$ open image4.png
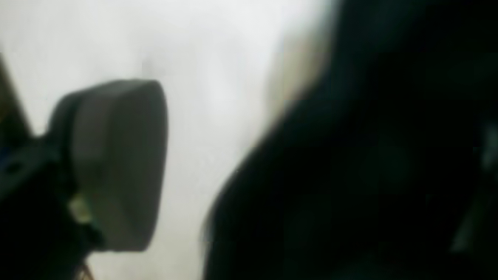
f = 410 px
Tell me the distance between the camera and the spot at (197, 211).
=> Roughly 217 millimetres from the viewpoint.
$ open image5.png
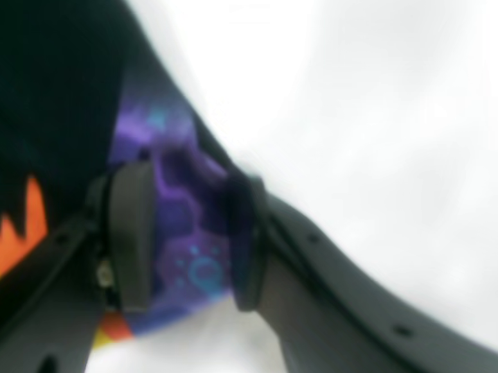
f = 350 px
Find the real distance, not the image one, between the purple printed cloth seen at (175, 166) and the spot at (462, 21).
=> About 114 millimetres.
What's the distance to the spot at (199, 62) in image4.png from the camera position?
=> I'd estimate 233 millimetres.
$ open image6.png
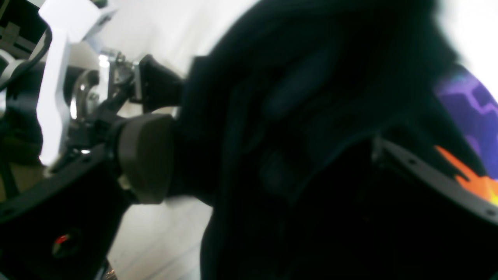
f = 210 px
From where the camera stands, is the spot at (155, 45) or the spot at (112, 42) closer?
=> I'd say the spot at (155, 45).
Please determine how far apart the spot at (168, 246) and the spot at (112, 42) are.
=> Best guess: 359 millimetres.
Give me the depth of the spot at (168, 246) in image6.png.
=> Approximately 237 millimetres.
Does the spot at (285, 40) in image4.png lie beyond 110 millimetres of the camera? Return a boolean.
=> True
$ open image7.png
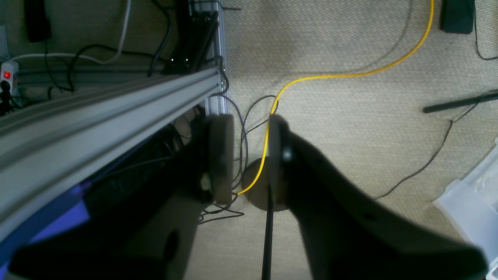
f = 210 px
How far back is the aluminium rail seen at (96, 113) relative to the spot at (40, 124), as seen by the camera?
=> Estimated 47 millimetres.
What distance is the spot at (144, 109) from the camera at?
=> 274 millimetres from the camera.
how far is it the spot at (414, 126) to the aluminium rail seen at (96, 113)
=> Best guess: 781 millimetres.
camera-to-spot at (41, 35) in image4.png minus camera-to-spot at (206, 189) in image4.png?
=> 98 millimetres, approximately.
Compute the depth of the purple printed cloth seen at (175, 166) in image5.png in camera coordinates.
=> Roughly 119 millimetres from the viewpoint.
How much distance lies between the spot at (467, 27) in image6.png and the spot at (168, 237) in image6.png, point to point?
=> Close to 344 millimetres.
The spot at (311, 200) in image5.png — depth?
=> It's about 134 millimetres away.
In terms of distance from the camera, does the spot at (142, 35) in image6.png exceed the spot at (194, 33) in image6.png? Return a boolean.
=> True
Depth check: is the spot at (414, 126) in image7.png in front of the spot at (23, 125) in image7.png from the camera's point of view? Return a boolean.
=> False
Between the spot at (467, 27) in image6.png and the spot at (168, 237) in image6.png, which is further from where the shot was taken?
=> The spot at (168, 237) in image6.png is farther.
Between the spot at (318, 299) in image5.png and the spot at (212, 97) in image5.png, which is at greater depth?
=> It would be the spot at (212, 97) in image5.png.
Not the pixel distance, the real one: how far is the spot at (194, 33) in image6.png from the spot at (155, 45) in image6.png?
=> Around 74 millimetres, point to point.
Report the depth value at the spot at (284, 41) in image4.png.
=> Depth: 205 millimetres.
